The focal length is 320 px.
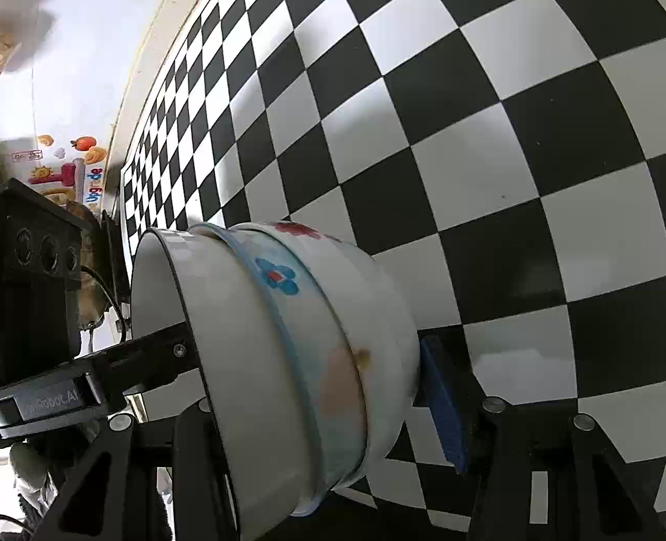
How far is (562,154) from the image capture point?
0.264ft

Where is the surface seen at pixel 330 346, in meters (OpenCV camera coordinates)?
(-0.001, 0.019, 0.079)

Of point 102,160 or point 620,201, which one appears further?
point 102,160

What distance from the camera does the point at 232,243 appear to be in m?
0.084

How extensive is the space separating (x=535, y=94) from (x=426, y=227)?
0.069 meters

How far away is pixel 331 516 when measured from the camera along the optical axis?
0.184m

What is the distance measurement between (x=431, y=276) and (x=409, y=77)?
8.6cm

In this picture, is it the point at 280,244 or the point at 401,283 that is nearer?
the point at 280,244

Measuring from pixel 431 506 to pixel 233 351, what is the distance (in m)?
0.162

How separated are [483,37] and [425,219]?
81 millimetres

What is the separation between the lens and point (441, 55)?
103 mm

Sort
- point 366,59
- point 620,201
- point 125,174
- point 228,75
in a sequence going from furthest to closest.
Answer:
1. point 125,174
2. point 228,75
3. point 366,59
4. point 620,201

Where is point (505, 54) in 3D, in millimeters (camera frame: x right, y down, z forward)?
(63, -80, 84)

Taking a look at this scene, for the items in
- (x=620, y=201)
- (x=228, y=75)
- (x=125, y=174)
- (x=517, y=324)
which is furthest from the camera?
(x=125, y=174)

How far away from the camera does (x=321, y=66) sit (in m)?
0.149

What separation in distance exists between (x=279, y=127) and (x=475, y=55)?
0.410 feet

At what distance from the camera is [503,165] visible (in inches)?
3.80

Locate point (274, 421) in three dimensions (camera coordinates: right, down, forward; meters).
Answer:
(-0.013, 0.034, 0.064)

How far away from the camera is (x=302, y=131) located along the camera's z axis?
0.167 meters

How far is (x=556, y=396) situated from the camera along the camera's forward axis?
9.2 centimetres

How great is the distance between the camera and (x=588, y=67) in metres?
0.064

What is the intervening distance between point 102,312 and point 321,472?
0.722 meters

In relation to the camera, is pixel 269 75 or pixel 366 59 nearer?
pixel 366 59
